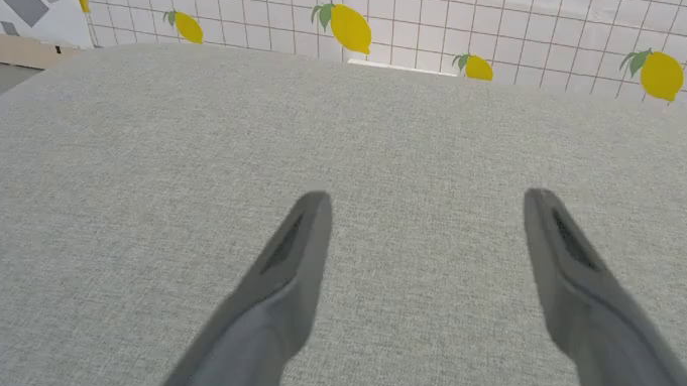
point <123, 282> depth from viewpoint = 0.238 metres
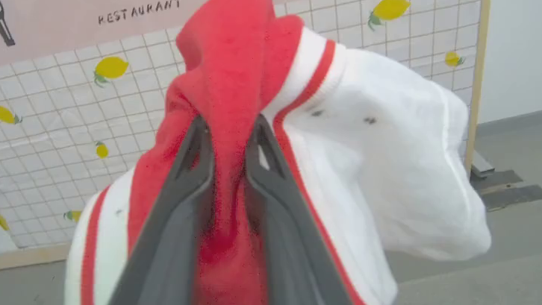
point <7, 294> depth from viewpoint = 0.990 metres
